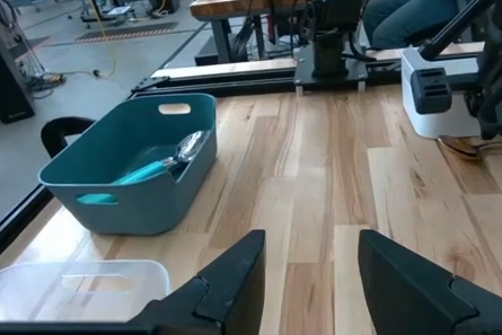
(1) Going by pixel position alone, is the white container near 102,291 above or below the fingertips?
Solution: In the image, the white container near 102,291 is below the fingertips.
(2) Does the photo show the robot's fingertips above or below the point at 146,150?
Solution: The robot's fingertips appear below the point at 146,150 in the photo.
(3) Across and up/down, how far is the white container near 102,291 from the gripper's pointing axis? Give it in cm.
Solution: You'd move 18.0 centimeters left and 15.6 centimeters down.
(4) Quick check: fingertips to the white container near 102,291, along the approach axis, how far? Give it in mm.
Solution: Approximately 188 millimeters.
